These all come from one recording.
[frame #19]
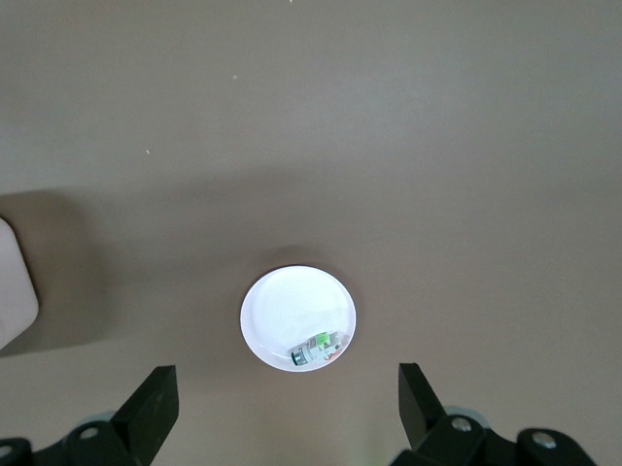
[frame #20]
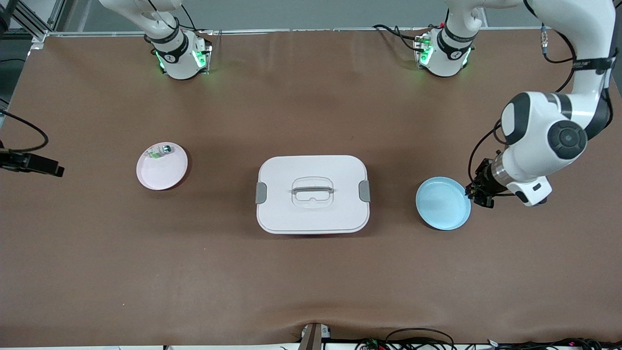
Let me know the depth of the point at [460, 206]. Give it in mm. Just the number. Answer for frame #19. 582
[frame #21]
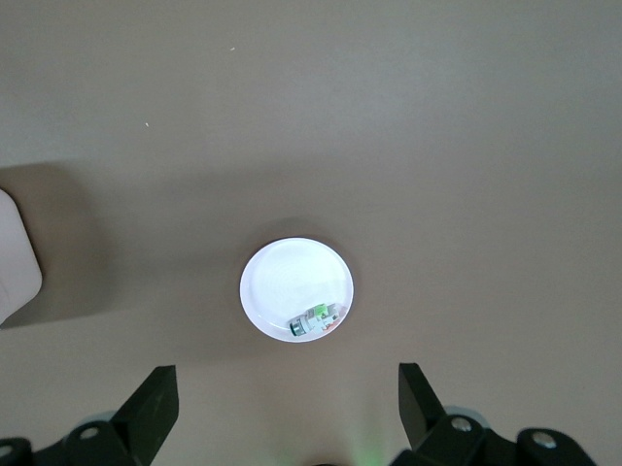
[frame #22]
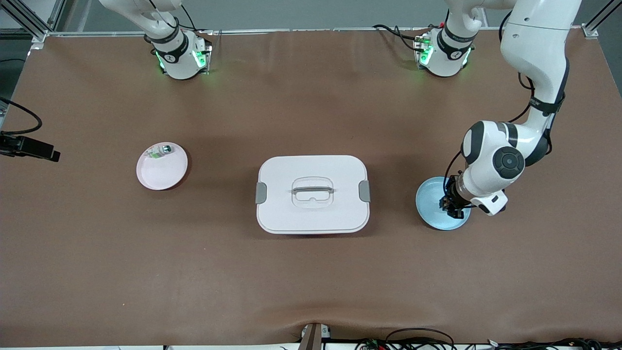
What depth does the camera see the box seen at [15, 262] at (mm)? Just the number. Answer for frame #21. 544
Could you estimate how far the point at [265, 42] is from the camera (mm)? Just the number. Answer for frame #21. 533
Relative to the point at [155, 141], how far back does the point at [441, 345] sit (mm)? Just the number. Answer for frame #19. 86
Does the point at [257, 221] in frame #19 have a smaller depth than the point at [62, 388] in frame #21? Yes
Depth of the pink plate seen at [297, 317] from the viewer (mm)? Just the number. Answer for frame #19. 613
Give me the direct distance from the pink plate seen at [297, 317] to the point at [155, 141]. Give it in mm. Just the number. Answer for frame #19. 348
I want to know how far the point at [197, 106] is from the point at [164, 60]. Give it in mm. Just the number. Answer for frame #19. 76
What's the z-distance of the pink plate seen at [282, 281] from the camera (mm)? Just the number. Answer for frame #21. 622
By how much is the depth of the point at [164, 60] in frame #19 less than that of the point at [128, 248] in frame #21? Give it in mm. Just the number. 81
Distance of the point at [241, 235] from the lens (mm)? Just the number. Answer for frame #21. 606
